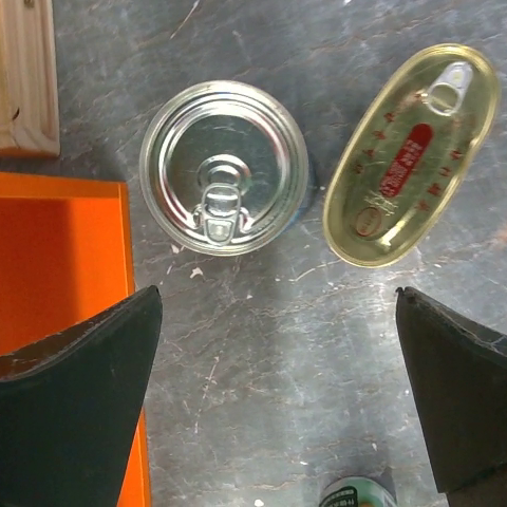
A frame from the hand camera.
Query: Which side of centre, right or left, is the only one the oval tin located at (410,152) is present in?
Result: right
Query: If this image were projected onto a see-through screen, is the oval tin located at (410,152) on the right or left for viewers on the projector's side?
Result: right
